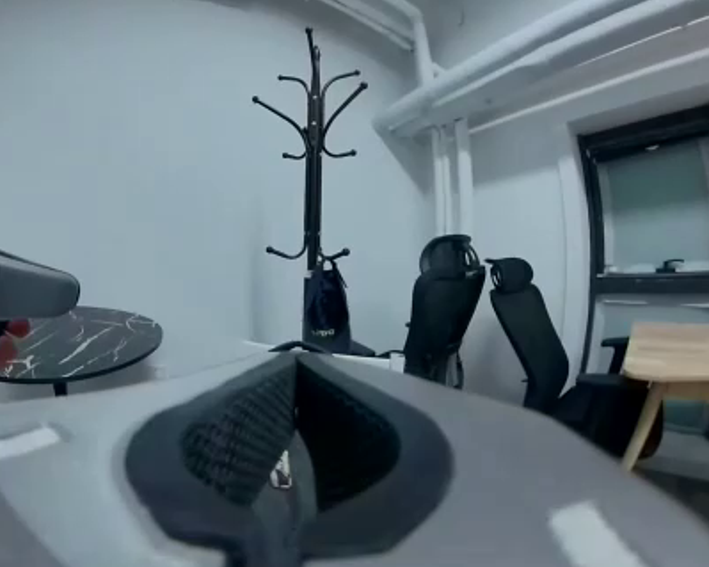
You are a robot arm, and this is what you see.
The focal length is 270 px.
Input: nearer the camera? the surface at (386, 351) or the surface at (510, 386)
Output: the surface at (510, 386)
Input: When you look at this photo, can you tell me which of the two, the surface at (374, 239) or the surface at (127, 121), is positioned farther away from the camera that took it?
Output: the surface at (374, 239)
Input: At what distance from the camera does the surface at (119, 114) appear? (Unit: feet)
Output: around 2.8 ft
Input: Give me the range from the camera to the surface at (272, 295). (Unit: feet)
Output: around 4.9 ft
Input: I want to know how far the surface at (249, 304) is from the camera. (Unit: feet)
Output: around 4.7 ft
